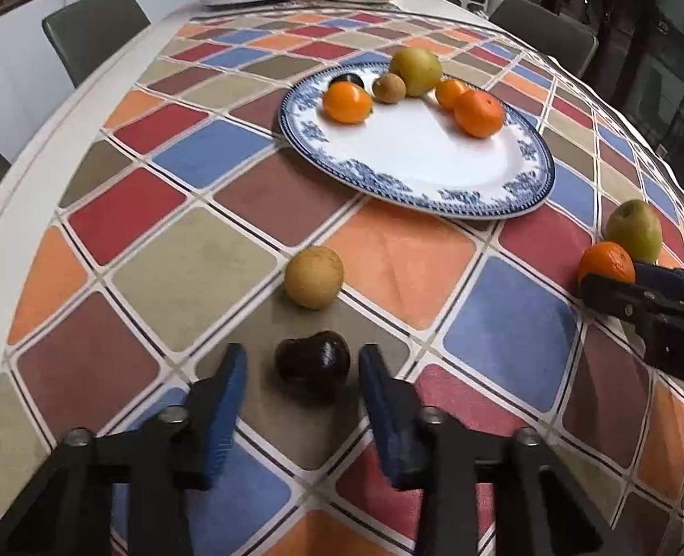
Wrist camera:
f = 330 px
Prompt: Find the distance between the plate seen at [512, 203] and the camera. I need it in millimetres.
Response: 180 millimetres

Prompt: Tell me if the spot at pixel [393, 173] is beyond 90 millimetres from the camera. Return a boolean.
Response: true

